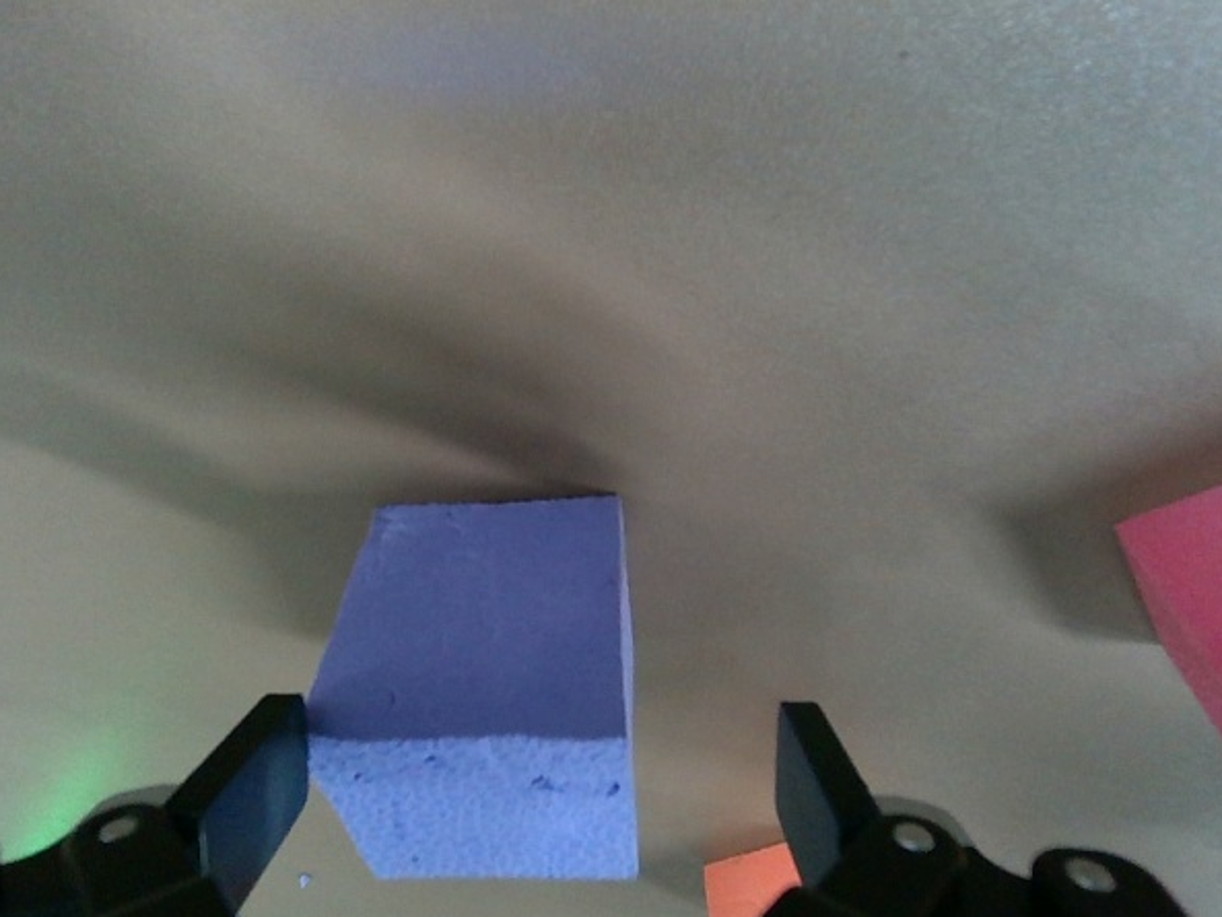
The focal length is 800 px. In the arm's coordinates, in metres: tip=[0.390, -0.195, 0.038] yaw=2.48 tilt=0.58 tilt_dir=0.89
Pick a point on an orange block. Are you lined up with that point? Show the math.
Orange block: pixel (744, 882)
Going straight down, the gripper lands at: (543, 739)
Error right in the picture: about 0.066 m
Error up in the picture: about -0.172 m
Picture right, in the arm's axes = (cos(yaw), sin(yaw)) = (cos(2.48), sin(2.48)) = (-0.789, 0.614)
Picture up, in the arm's axes = (-sin(yaw), cos(yaw)) = (-0.614, -0.789)
Move = error right * picture right + error up * picture up = 0.066 * (-0.789, 0.614) + (-0.172) * (-0.614, -0.789) = (0.054, 0.176) m
Goal = tip + move = (0.390, -0.195) + (0.054, 0.176) = (0.444, -0.019) m
Distance to move = sqrt(0.054^2 + 0.176^2) = 0.184 m
Lined up (within 0.02 m)? 0.184 >= 0.02, so no
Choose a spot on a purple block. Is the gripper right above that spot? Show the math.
Purple block: pixel (470, 701)
Going straight down, the gripper lands at: (543, 739)
Error right in the picture: about -0.012 m
Error up in the picture: about 0.021 m
Picture right, in the arm's axes = (cos(yaw), sin(yaw)) = (cos(2.48), sin(2.48)) = (-0.789, 0.614)
Picture up, in the arm's axes = (-sin(yaw), cos(yaw)) = (-0.614, -0.789)
Move = error right * picture right + error up * picture up = -0.012 * (-0.789, 0.614) + 0.021 * (-0.614, -0.789) = (-0.003, -0.024) m
Goal = tip + move = (0.390, -0.195) + (-0.003, -0.024) = (0.387, -0.219) m
Distance to move = sqrt((-0.003)^2 + (-0.024)^2) = 0.024 m
Lined up (within 0.02 m)? 0.024 >= 0.02, so no
